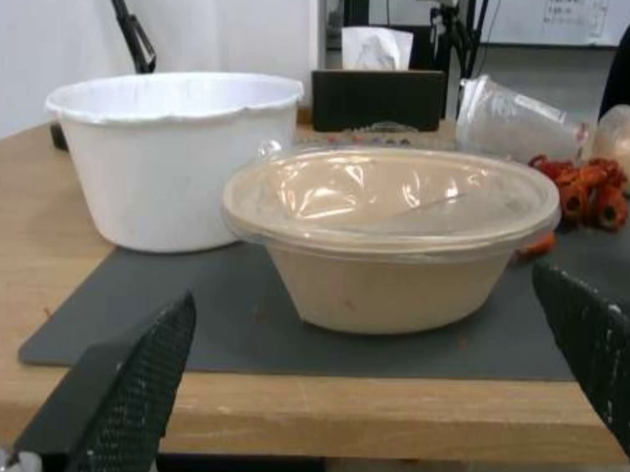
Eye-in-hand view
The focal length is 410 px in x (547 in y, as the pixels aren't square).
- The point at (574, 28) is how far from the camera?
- Around 237 centimeters.
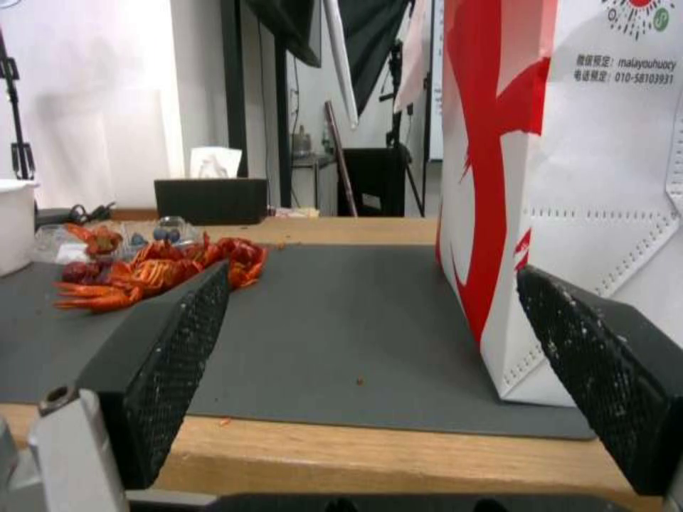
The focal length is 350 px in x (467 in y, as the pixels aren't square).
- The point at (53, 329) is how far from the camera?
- Around 33 centimeters.
